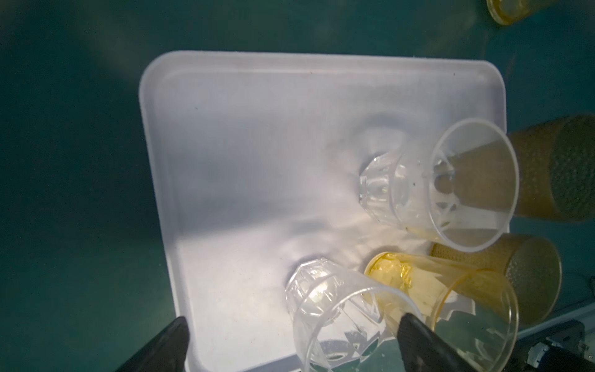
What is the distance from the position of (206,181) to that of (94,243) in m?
0.10

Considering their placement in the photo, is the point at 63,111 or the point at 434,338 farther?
the point at 63,111

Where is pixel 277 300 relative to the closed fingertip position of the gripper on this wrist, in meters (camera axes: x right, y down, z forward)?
(-0.016, 0.042, 0.106)

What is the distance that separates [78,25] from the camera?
0.506 ft

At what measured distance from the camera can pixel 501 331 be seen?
6.32 inches

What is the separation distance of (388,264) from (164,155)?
227mm

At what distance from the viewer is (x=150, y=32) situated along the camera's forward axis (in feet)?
0.54

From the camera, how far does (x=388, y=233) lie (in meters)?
0.23

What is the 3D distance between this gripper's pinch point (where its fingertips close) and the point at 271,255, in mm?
104

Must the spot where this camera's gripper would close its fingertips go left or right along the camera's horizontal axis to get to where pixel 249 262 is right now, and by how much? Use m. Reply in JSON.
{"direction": "left", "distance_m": 0.041}

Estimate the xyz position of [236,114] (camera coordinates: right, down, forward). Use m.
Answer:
(-0.050, -0.069, 0.183)

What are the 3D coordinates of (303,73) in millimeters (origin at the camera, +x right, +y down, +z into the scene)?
(9, -109, 194)

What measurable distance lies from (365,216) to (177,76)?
0.688 ft

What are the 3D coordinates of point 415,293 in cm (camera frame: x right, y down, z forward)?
(9.9, 7.3, 17.0)

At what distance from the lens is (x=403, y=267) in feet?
0.66

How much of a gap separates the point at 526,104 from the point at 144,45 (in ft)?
1.46

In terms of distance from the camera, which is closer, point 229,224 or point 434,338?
point 434,338

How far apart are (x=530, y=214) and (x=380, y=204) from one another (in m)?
0.11

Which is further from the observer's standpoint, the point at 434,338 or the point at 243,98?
the point at 243,98

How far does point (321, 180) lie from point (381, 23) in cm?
16.7

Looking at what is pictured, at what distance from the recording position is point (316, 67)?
195 millimetres

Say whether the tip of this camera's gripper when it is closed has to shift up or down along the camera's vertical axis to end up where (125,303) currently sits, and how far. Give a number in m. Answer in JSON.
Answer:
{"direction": "down", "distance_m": 0.030}

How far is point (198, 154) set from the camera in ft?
0.58

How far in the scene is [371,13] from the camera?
0.700 feet

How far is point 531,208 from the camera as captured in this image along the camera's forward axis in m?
0.16
